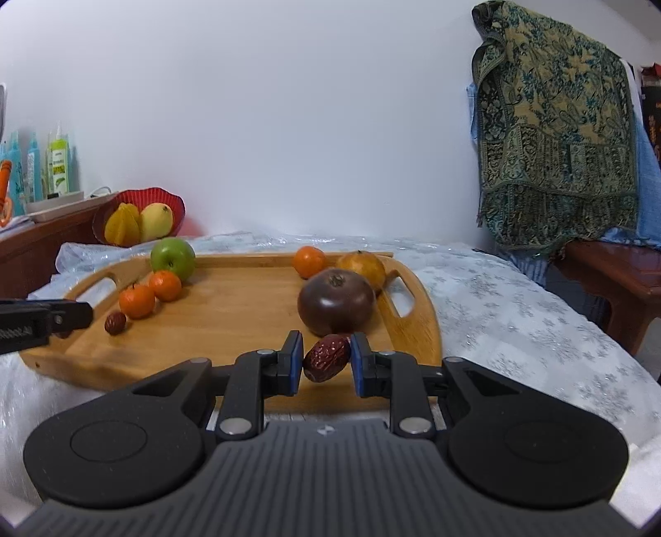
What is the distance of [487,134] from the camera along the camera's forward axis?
2.014ft

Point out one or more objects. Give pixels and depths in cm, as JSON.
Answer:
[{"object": "pale snowflake cloth", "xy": [517, 314], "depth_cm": 29.8}, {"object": "dark purple fruit", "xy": [337, 302], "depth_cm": 23.5}, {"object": "tangerine", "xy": [309, 261], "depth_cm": 35.3}]

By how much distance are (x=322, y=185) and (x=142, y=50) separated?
0.642 metres

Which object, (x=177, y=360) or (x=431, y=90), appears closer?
(x=177, y=360)

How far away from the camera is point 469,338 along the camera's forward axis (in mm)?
256

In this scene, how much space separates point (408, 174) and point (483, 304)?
0.447 meters

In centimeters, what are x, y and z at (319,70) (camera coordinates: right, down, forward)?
(-1.9, -44.6, 61.0)

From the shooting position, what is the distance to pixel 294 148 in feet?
2.203

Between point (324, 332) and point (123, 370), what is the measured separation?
0.516 feet

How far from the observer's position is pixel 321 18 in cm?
56.1

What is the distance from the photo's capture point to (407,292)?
0.326 metres

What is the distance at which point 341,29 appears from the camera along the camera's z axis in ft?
1.876

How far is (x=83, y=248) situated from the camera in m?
0.421

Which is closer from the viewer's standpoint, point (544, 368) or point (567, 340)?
point (544, 368)

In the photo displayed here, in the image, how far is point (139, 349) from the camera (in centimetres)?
22.1

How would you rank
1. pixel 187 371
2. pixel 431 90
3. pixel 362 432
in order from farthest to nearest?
pixel 431 90, pixel 187 371, pixel 362 432

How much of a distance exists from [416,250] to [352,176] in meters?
0.260

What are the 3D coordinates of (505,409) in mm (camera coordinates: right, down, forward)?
(41, 34, 57)
